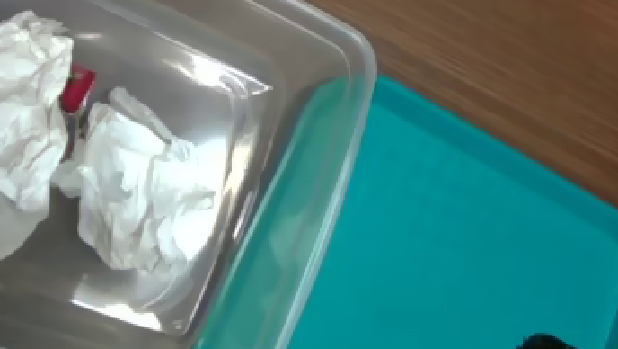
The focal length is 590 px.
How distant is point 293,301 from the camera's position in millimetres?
253

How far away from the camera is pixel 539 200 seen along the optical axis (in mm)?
439

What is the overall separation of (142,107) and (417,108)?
18.3 cm

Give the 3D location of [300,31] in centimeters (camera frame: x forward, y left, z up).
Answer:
(27.1, 0.4, 6.7)

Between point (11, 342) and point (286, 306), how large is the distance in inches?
6.28

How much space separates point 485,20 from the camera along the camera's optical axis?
16.76 inches

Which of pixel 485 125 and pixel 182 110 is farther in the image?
pixel 485 125

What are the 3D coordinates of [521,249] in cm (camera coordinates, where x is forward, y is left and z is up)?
(43.3, -14.8, -5.2)

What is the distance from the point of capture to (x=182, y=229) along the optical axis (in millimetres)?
308

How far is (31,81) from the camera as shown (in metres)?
0.268

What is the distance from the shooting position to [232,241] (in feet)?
1.127

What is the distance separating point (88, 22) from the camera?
12.34 inches

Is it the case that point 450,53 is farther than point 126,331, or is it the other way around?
point 450,53

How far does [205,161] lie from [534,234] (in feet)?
0.805

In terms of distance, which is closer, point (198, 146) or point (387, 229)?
point (198, 146)

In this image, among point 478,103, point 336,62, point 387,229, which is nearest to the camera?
point 336,62

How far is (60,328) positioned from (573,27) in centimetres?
41.2

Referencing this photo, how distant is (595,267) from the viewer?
45.8 centimetres

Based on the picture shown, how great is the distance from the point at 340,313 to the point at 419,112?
0.139 metres

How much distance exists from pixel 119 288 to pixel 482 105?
27.3cm

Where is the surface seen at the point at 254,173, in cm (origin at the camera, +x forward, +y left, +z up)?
(34.9, 3.4, 0.1)

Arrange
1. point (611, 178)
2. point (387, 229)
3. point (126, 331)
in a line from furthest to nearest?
point (611, 178) > point (387, 229) > point (126, 331)

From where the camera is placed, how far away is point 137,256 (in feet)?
0.976
